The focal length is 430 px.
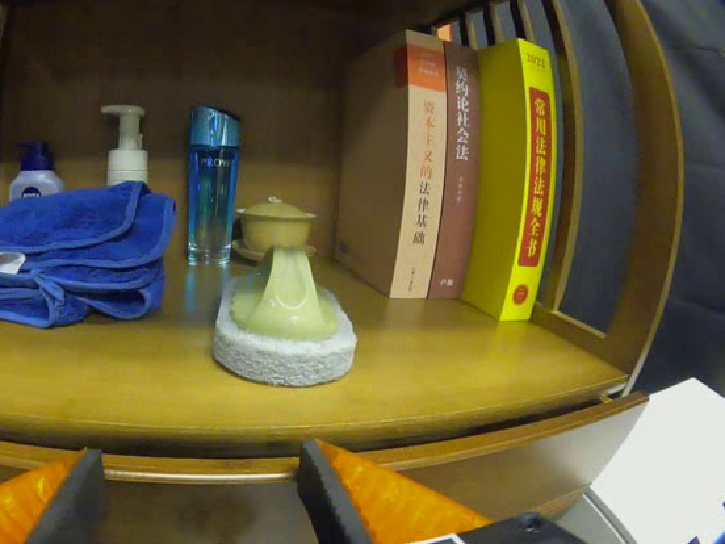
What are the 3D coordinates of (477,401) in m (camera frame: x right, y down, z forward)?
(0.068, 0.076, 0.221)

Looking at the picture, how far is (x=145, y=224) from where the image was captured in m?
0.29

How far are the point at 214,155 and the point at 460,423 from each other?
35.7 cm

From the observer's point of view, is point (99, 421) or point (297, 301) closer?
point (99, 421)

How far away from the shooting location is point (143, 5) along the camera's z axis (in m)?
0.38

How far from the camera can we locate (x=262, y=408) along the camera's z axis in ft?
0.59

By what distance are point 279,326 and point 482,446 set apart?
0.388 ft

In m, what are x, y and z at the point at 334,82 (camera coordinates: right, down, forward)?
(-0.016, -0.270, 0.495)

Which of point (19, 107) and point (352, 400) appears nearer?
point (352, 400)

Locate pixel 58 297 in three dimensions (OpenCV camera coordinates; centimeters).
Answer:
(-17.3, 1.7, 20.3)

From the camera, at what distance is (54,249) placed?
0.721ft

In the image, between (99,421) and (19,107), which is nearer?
(99,421)

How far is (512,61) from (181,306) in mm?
375

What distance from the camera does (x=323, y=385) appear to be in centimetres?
21.3

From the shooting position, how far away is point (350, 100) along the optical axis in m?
0.49

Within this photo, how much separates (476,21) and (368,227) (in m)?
0.34

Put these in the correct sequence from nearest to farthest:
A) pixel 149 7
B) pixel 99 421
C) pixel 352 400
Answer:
1. pixel 99 421
2. pixel 352 400
3. pixel 149 7

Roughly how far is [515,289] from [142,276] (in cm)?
30.2

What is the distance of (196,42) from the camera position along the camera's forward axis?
0.42m

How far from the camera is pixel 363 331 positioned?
11.76 inches

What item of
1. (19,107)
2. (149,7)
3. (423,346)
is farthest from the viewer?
(149,7)

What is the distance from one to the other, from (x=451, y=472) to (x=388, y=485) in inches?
2.62

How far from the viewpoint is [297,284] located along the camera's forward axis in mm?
223
